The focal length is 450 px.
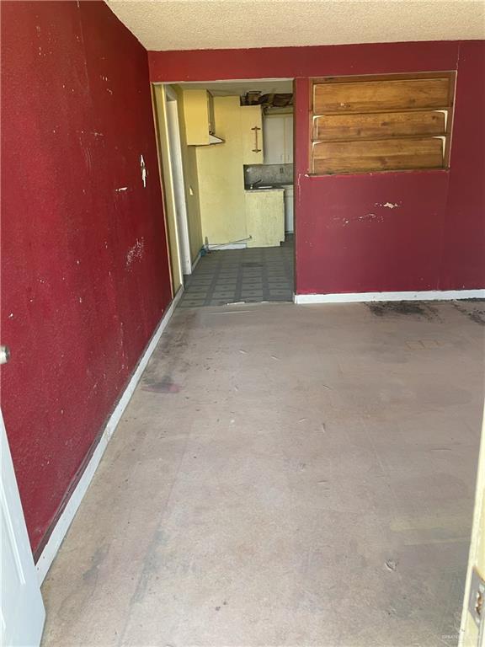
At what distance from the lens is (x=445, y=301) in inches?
171

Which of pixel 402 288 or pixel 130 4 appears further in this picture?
pixel 402 288

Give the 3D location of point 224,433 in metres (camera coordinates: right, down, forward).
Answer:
(-0.10, 0.59, 2.39)

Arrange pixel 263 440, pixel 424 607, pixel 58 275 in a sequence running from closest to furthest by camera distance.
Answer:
pixel 424 607, pixel 58 275, pixel 263 440

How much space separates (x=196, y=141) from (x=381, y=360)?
14.9 feet

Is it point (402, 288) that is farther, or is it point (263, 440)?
point (402, 288)

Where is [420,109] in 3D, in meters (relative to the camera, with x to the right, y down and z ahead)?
(1.57, -1.88, 3.92)

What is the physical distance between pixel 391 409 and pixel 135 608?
1673mm

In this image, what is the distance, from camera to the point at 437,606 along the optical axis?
1436mm

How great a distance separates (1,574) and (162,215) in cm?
341

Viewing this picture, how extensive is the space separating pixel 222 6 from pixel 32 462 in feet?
9.00

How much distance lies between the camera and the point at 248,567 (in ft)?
5.23

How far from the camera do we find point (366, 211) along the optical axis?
4188 millimetres

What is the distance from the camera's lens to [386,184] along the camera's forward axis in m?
4.11

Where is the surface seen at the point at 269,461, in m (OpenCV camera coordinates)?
(0.13, 0.67, 2.15)

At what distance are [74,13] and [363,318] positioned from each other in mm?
3010

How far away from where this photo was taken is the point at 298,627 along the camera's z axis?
4.55 ft

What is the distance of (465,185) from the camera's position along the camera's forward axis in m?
4.10

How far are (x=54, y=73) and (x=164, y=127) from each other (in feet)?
8.51

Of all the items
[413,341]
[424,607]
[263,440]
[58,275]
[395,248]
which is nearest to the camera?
[424,607]

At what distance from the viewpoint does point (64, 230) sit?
1.94 metres

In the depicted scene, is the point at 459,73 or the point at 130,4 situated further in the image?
the point at 459,73

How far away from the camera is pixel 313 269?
14.4ft
